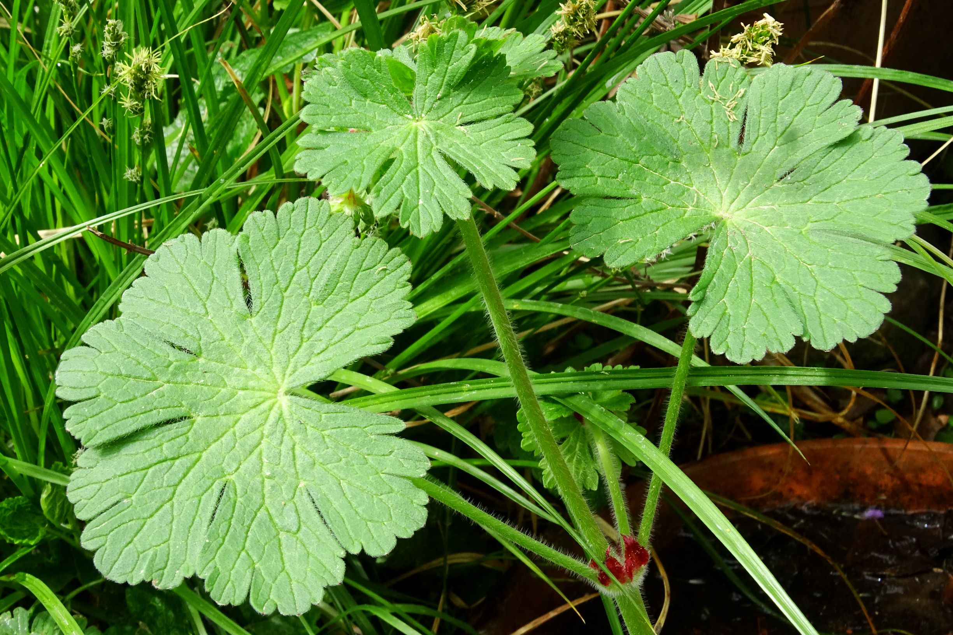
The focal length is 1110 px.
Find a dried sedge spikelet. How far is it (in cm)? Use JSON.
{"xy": [753, 43], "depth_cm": 29.2}
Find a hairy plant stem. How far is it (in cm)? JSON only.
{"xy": [528, 391], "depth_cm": 26.7}
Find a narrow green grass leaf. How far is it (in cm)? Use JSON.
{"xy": [694, 504], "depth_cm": 28.2}
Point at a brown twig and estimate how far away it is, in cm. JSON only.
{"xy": [119, 242], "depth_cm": 30.1}
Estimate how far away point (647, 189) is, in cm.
27.7
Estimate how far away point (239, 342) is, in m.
0.269
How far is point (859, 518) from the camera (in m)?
0.387
